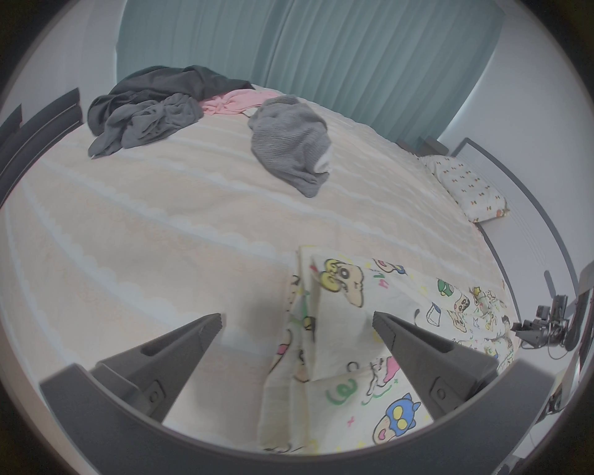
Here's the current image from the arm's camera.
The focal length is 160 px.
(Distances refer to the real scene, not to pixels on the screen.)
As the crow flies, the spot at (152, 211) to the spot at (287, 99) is 32.9 cm.
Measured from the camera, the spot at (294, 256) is 15.0 cm away.
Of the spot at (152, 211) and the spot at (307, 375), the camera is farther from the spot at (152, 211).
